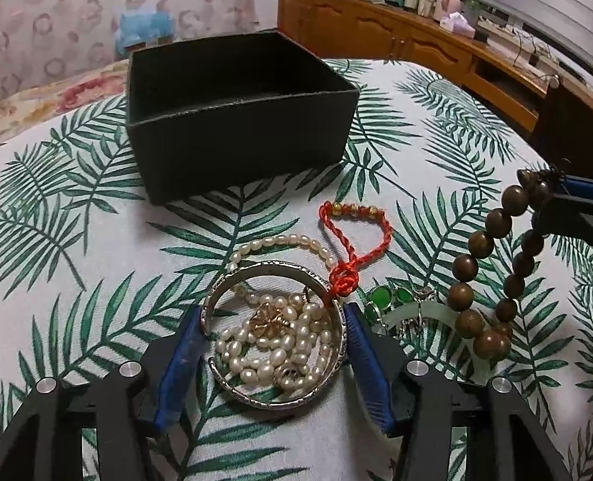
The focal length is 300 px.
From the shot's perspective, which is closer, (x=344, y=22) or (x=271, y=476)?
(x=271, y=476)

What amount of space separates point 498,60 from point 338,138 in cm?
124.3

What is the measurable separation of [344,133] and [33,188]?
0.747 ft

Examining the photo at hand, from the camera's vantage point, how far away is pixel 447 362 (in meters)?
0.127

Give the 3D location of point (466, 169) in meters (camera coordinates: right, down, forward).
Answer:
(0.146, -0.059, 0.224)

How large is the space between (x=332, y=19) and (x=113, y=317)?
1908 mm

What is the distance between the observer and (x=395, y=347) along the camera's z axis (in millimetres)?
90

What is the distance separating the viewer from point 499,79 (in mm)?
932

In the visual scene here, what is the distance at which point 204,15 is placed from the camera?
5.019 feet

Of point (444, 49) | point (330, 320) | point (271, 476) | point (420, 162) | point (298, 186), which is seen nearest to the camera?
point (271, 476)

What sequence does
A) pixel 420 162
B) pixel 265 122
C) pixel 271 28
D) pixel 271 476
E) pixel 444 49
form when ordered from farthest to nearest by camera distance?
pixel 271 28, pixel 444 49, pixel 420 162, pixel 265 122, pixel 271 476

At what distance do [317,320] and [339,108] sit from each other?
0.381 ft

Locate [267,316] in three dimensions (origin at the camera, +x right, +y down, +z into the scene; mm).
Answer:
(-12, 33, 125)

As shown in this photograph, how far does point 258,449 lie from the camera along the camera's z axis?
0.320 ft

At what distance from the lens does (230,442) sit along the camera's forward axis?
0.320ft

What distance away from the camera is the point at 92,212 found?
15.3 centimetres

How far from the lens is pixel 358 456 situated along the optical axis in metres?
0.099

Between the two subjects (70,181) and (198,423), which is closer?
(198,423)

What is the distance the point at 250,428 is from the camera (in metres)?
0.102

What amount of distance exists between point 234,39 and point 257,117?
126 mm

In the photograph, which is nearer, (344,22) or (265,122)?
(265,122)

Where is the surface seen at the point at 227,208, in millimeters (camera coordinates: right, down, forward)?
(-39, -18, 167)

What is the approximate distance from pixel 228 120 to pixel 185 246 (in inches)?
2.67
